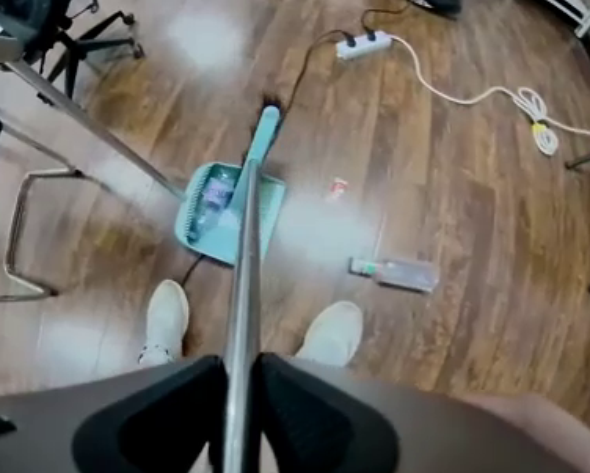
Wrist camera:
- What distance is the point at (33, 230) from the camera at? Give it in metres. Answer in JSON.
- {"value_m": 0.643}
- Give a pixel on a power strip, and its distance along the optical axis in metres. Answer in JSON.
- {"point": [364, 44], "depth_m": 0.687}
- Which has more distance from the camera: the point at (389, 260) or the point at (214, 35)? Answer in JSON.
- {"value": "point at (214, 35)"}
